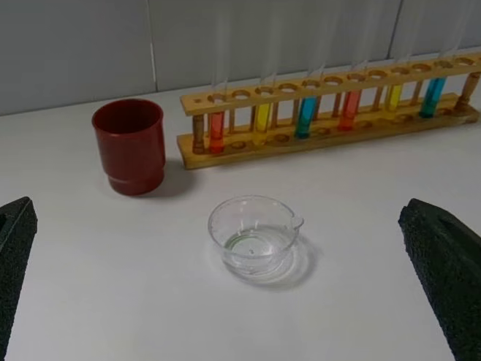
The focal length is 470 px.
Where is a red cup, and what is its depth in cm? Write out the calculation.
Location: (128, 118)
Endpoints: (126, 99), (132, 194)
Apparent size = sqrt((132 - 126)**2 + (194 - 99)**2) = 95 px
Physical size ~ 11.2 cm
Depth = focal length * physical size / apparent size = 470 * 11.2 / 95 = 55.4 cm
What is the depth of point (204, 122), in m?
0.606
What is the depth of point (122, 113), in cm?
55.9
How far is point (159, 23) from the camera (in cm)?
68.4
